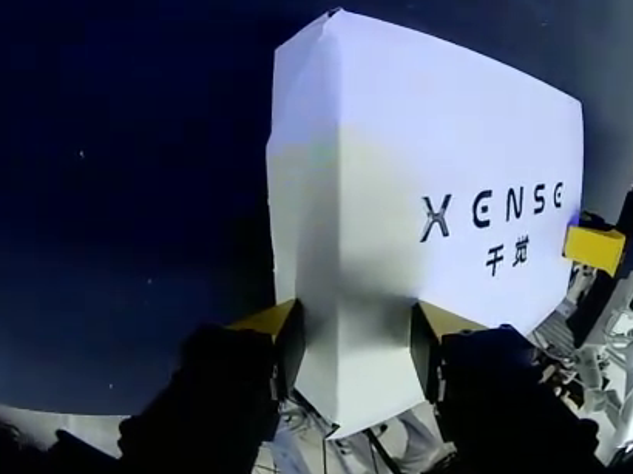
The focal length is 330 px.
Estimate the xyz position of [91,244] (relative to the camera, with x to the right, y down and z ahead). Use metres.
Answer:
(-0.101, 0.008, 0.122)

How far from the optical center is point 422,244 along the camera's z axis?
105 mm

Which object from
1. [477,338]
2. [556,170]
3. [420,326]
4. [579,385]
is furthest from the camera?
[579,385]

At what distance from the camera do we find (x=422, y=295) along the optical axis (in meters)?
0.111

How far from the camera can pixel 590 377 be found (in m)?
1.149

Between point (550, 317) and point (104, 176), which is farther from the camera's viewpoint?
point (550, 317)

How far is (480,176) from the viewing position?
111 millimetres

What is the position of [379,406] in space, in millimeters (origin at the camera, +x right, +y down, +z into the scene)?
(22, 69, 117)

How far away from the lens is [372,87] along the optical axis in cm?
8.4

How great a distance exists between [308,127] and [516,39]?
0.540 ft

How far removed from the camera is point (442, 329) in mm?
87

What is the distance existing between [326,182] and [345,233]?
0.015 m

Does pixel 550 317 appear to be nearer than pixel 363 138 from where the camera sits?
No

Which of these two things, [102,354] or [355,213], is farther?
[102,354]

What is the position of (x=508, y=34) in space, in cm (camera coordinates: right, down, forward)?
(11.5, -12.1, 14.4)

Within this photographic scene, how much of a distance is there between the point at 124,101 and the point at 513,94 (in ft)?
0.521

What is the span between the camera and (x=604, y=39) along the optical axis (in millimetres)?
182

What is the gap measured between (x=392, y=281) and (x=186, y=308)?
108 millimetres

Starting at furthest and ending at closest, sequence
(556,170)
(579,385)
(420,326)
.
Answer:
(579,385)
(556,170)
(420,326)

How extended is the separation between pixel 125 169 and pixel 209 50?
0.187 ft

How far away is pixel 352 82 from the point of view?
8.1 cm

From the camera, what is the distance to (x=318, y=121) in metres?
0.087

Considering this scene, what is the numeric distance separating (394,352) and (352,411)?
0.029 m
